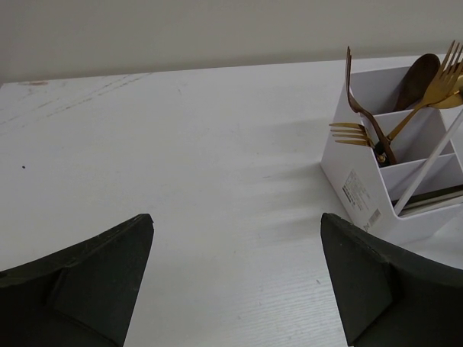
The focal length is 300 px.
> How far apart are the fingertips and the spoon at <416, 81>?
Approximately 288 mm.
